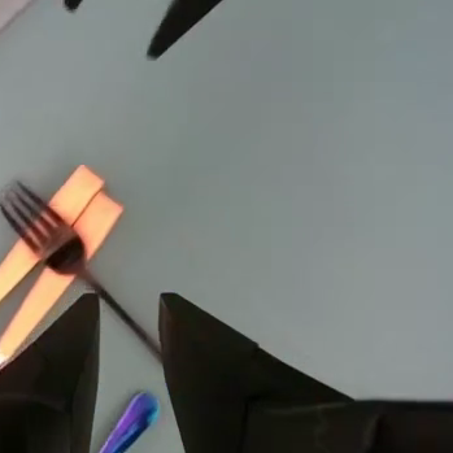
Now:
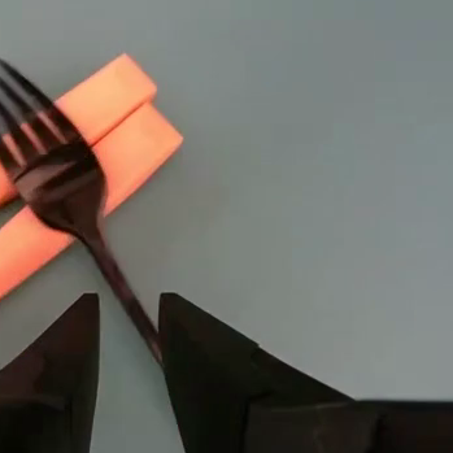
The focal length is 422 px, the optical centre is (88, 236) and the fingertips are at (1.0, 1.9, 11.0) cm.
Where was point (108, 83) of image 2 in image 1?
[76, 184]
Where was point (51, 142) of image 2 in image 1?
[51, 229]
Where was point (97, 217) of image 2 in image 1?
[84, 262]
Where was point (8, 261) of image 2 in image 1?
[45, 296]
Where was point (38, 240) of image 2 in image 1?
[57, 281]
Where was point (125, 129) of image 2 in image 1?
[90, 209]
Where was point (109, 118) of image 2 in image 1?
[80, 206]
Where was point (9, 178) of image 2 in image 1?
[35, 253]
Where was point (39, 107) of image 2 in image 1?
[41, 208]
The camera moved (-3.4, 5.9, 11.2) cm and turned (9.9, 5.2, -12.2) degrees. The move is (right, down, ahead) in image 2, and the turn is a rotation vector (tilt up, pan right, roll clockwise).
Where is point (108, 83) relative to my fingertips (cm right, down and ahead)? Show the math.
In image 1: (76, 184)
Lens distortion: small
With the camera's turn undone = (76, 184) rotated by (-9.9, -5.2, 12.2) degrees = (41, 251)
Disparity in y = 251 − 83 = 168 px
Pixels from centre = 251 − 236 = 15 px
Depth = (focal length × move down − pixels from centre × move ahead) ÷ disparity = (422 × 5.9 − 15 × 11.2) ÷ 168 = (2489.8 − 168) ÷ 168 = 2321.8 ÷ 168 = 13.8 cm
Right of the camera = (x − centre x) × depth ÷ focal length = (108 − 88) × 13.8 ÷ 422 = 0.7 cm
Down from the camera = (y − centre y) × depth ÷ focal length = (83 − 236) × 13.8 ÷ 422 = -5.0 cm
Offset = (right, down, depth) − fingertips = (0.7, -5.0, 13.8) − (1.0, 1.9, 11.0) = (-0.3, -6.9, 2.8) cm
Between the fingers? no
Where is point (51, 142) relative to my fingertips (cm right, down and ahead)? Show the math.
In image 1: (51, 229)
Lens distortion: small
With the camera's turn undone = (51, 229) rotated by (-9.9, -5.2, 12.2) degrees = (6, 290)
Disparity in y = 290 − 142 = 148 px
Pixels from centre = 290 − 236 = 54 px
Depth = (focal length × move down − pixels from centre × move ahead) ÷ disparity = (422 × 5.9 − 54 × 11.2) ÷ 148 = (2489.8 − 604.8) ÷ 148 = 1885 ÷ 148 = 12.7 cm
Right of the camera = (x − centre x) × depth ÷ focal length = (51 − 88) × 12.7 ÷ 422 = -1.1 cm
Down from the camera = (y − centre y) × depth ÷ focal length = (142 − 236) × 12.7 ÷ 422 = -2.8 cm
Offset = (right, down, depth) − fingertips = (-1.1, -2.8, 12.7) − (1.0, 1.9, 11.0) = (-2.1, -4.7, 1.7) cm
Between the fingers? no
